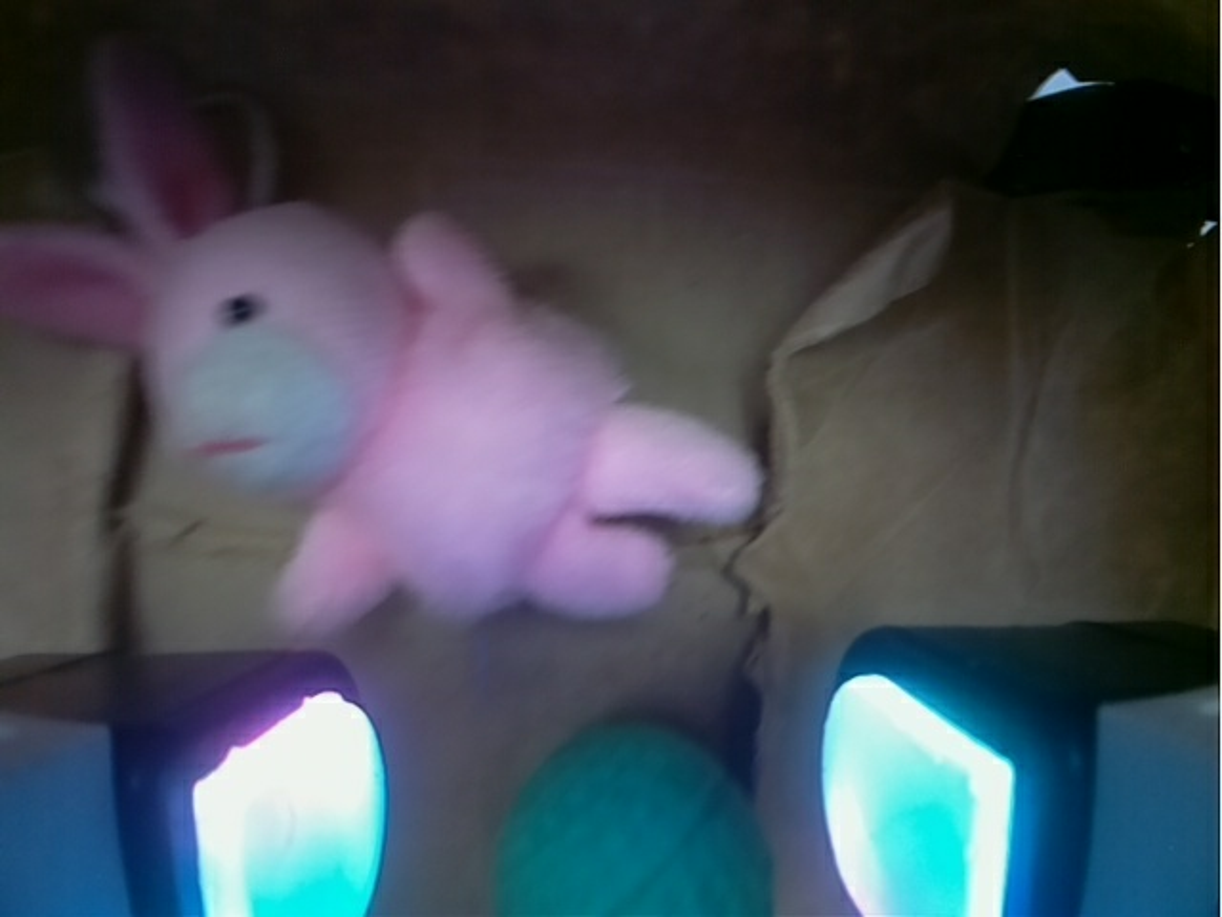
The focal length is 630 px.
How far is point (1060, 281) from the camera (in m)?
0.105
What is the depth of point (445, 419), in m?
0.075
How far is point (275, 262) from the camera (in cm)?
7.0
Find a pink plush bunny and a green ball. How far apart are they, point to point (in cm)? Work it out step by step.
Pink plush bunny: at (461, 440), depth ~ 7.5 cm
Green ball: at (631, 822), depth ~ 7.9 cm
Offset in the image plane ~ 5.3 cm
Depth offset = 7.9 - 7.5 = 0.4 cm
Straight-line distance = sqrt(offset in the image plane**2 + depth offset**2) = sqrt(5.3**2 + 0.4**2) = 5.3 cm
